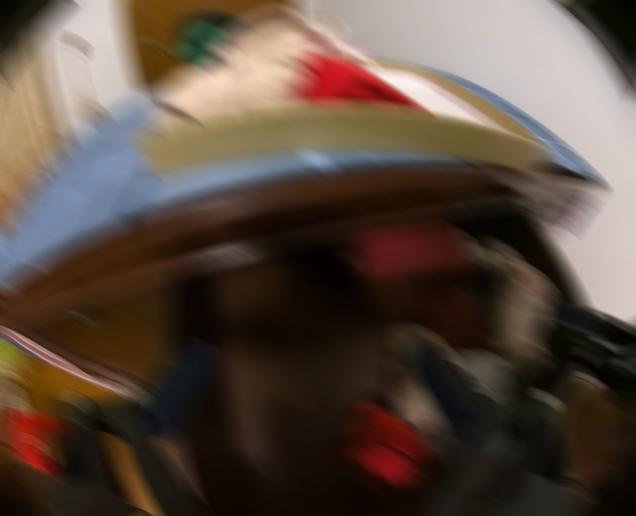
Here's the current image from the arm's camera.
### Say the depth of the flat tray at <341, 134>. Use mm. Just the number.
116

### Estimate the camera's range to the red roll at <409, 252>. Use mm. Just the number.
233

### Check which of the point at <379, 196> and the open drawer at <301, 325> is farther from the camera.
open drawer at <301, 325>

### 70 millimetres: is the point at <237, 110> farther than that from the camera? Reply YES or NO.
YES

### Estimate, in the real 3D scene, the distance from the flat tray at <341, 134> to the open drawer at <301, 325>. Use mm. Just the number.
169

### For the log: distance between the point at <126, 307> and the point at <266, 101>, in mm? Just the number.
248

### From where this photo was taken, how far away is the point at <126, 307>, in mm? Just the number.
214

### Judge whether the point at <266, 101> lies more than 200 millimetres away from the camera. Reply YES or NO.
NO

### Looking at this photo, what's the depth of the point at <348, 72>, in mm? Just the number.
104

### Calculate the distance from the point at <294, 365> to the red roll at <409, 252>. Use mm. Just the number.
157

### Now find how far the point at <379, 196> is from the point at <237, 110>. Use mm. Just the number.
95

